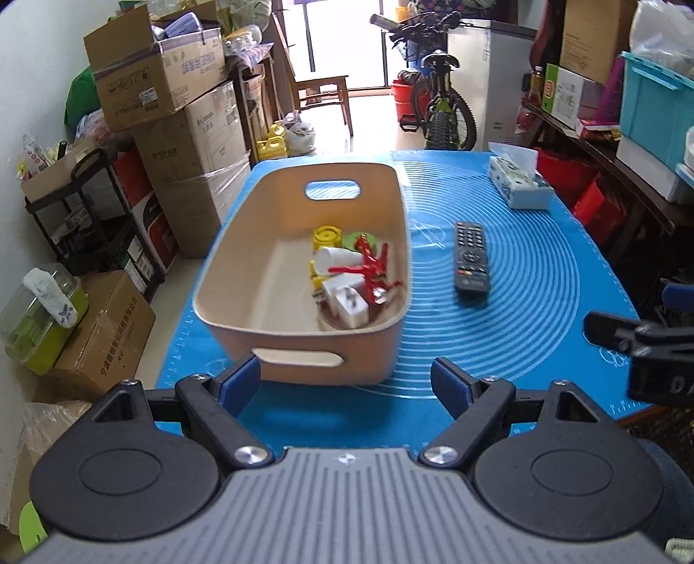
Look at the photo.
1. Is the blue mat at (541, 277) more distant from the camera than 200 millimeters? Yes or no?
Yes
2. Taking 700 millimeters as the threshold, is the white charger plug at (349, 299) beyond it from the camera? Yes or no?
No
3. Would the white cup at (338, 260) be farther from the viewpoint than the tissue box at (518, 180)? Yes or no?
No
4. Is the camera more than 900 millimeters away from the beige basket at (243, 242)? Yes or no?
No
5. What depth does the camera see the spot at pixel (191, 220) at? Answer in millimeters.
1105
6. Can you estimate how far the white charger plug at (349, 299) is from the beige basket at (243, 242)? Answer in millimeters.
154
